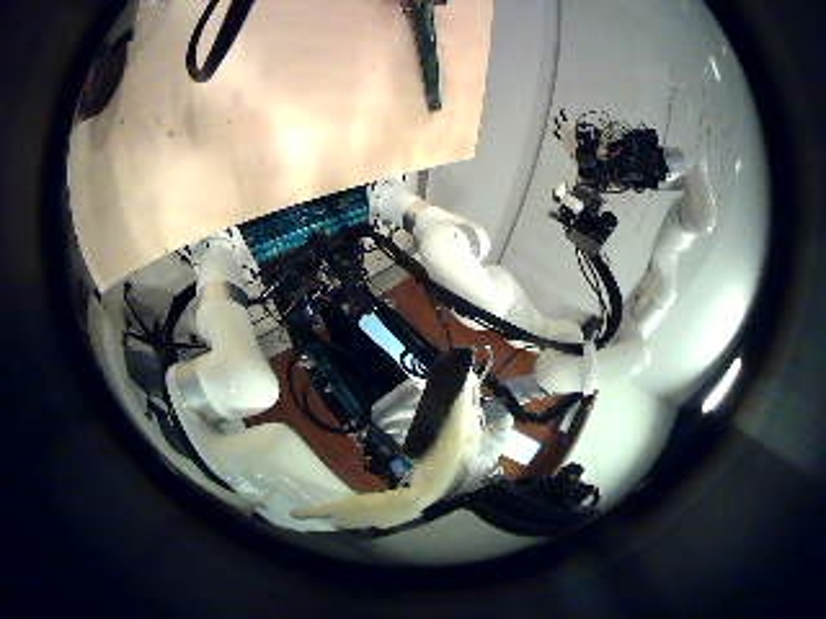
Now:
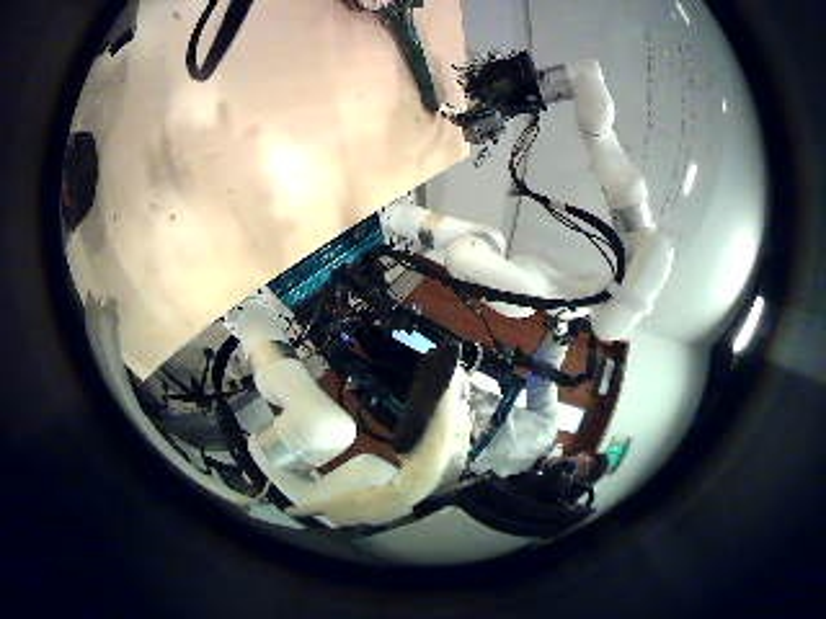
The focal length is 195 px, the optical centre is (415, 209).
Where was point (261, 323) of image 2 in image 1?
[222, 263]
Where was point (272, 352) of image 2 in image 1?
[221, 291]
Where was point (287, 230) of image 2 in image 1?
[272, 178]
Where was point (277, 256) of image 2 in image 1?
[257, 200]
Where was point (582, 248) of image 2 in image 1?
[569, 277]
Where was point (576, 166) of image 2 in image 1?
hidden
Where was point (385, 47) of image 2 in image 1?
[404, 33]
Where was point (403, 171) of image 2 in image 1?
[400, 153]
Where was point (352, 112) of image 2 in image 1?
[359, 83]
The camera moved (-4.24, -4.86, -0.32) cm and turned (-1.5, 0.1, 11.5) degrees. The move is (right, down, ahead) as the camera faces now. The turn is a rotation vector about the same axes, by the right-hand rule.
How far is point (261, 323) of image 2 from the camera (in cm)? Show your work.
Same point in image 1: (222, 263)
Lens distortion: too large to triangulate
Depth: about 26.3 cm
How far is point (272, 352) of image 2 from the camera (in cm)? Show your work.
Same point in image 1: (221, 291)
Lens distortion: too large to triangulate
Depth: about 22.2 cm
